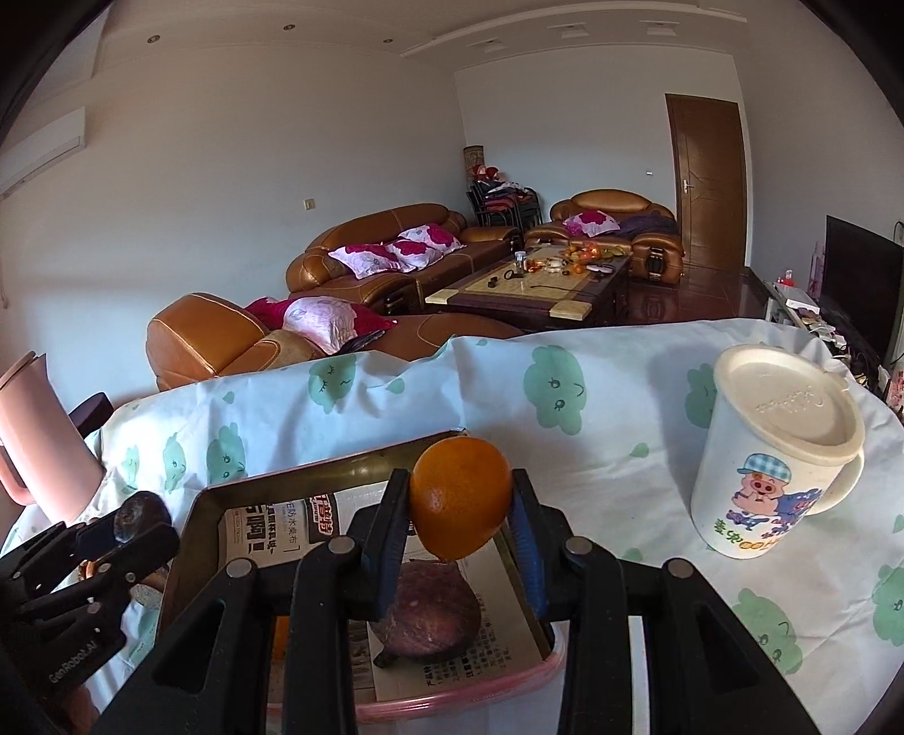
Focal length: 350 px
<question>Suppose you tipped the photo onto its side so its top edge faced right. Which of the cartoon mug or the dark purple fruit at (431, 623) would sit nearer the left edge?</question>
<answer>the dark purple fruit</answer>
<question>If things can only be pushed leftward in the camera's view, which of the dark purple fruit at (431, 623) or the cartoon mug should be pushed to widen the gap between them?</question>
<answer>the dark purple fruit</answer>
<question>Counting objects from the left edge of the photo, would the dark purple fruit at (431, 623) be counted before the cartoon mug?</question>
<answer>yes</answer>
